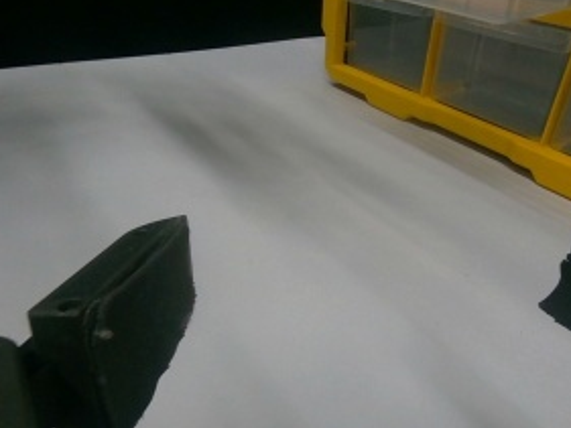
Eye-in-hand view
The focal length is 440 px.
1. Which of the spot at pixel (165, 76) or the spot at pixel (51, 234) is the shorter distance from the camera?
The spot at pixel (51, 234).
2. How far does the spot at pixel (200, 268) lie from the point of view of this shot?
0.241 metres.
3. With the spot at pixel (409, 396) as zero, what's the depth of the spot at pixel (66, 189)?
0.133 metres.
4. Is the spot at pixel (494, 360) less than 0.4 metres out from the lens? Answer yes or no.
Yes.
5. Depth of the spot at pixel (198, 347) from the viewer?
0.197 metres.
